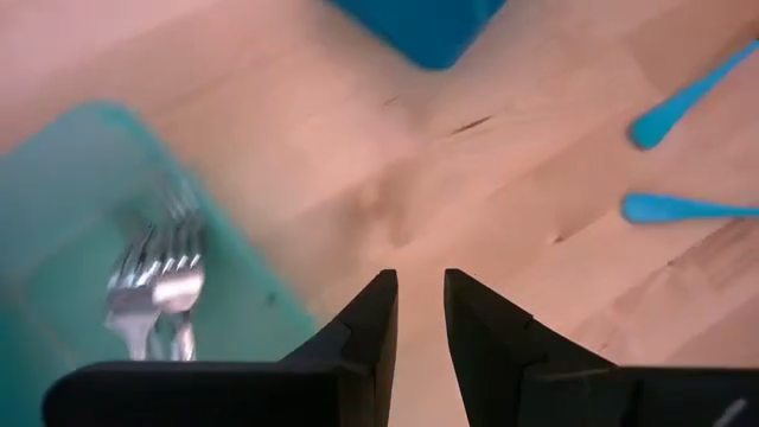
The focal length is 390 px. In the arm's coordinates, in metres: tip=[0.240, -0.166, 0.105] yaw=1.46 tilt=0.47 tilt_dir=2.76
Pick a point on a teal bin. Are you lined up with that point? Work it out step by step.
Teal bin: pixel (85, 172)
Going straight down, the gripper lands at: (374, 271)
Gap right in the picture ≈ -0.164 m
Gap up in the picture ≈ 0.057 m
Picture right, in the arm's axes = (cos(yaw), sin(yaw)) = (cos(1.46), sin(1.46)) = (0.111, 0.994)
Picture up, in the arm's axes = (-sin(yaw), cos(yaw)) = (-0.994, 0.111)
Move = gap right * picture right + gap up * picture up = -0.164 * (0.111, 0.994) + 0.057 * (-0.994, 0.111) = (-0.075, -0.157) m
Goal = tip + move = (0.240, -0.166) + (-0.075, -0.157) = (0.165, -0.323) m
Distance to move = sqrt((-0.075)^2 + (-0.157)^2) = 0.174 m
Lined up (within 0.02 m)? 0.174 >= 0.02, so no
